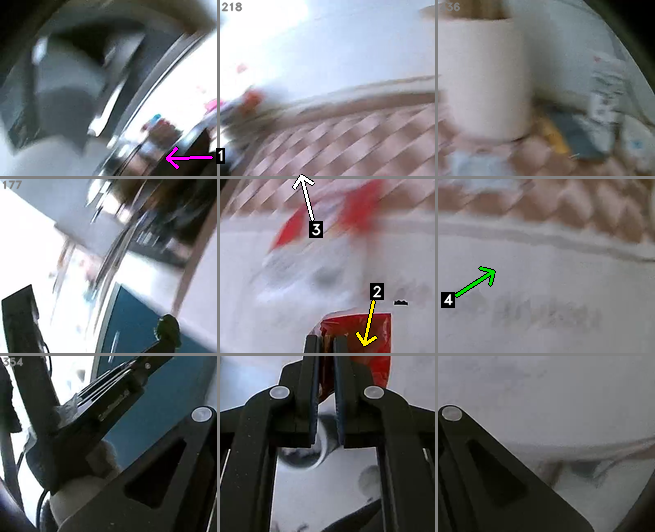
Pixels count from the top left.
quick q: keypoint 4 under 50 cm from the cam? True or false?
True.
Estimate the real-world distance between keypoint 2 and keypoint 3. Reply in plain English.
Roughly 37.2 cm in a straight line.
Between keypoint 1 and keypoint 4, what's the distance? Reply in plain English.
Roughly 81.8 cm.
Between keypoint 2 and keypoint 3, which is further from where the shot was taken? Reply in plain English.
Keypoint 3, by depth.
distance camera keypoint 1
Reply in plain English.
That's 58.9 cm.
